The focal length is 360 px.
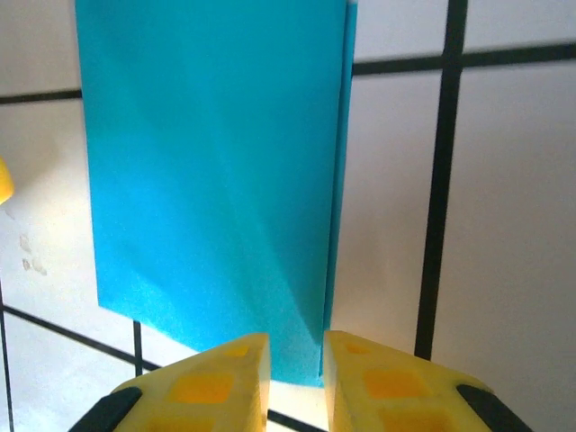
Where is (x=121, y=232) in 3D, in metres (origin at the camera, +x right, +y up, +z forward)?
(-0.061, -0.005, 0.130)

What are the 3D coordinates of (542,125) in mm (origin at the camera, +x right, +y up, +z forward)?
(51, 19, 70)

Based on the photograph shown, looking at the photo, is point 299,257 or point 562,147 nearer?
point 562,147

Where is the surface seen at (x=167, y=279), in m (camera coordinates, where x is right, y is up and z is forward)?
(-0.041, -0.020, 0.120)

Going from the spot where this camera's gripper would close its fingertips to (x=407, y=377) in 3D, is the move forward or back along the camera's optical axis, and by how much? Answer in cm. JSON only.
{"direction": "back", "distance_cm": 2.3}

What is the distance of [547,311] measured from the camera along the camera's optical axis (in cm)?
7.4

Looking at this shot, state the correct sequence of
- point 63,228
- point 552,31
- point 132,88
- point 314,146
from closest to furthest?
point 552,31
point 314,146
point 132,88
point 63,228

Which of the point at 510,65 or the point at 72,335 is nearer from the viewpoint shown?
the point at 510,65

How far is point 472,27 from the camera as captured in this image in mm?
73

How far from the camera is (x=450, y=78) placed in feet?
0.25

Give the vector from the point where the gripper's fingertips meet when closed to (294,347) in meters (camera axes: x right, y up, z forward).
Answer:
(0.000, -0.002, 0.008)

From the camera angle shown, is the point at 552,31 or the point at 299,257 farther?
the point at 299,257

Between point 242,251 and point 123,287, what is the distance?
2.36 inches

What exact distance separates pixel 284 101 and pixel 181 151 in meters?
0.04

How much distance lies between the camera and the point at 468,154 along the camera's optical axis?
77 mm

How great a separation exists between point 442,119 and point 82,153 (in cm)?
12.7

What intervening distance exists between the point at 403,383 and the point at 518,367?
0.03 metres

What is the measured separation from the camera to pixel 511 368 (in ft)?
0.26

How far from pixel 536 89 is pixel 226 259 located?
0.281ft

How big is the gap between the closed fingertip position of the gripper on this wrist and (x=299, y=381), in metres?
0.02

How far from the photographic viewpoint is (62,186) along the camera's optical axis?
144 mm

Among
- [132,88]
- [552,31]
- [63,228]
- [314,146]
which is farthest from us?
[63,228]

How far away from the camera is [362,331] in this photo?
0.09 meters

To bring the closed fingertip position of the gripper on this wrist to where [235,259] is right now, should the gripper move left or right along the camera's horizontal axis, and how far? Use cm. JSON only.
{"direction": "left", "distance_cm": 1.7}

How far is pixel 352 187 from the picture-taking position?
0.09 meters

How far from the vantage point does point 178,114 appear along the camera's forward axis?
0.364ft

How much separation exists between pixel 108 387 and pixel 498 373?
0.14 metres
